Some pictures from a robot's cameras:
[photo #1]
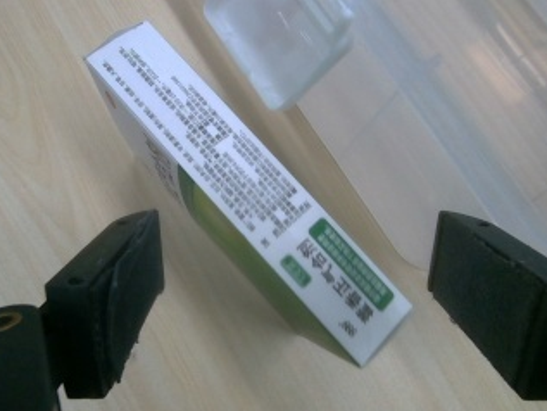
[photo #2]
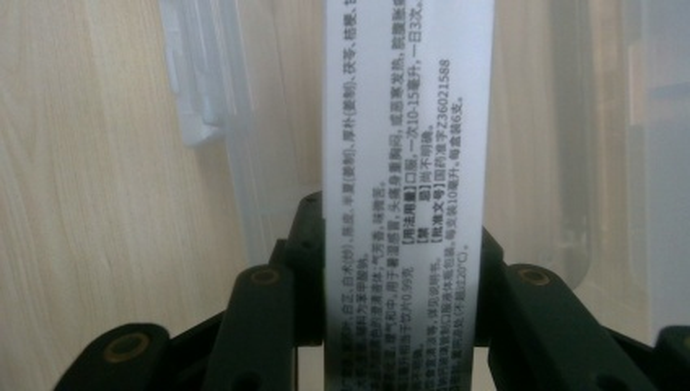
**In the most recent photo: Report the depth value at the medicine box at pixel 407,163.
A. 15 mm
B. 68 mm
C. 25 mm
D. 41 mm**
B

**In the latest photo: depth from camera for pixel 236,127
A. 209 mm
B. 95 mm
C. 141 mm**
A

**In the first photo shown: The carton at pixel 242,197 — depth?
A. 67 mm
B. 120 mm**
B

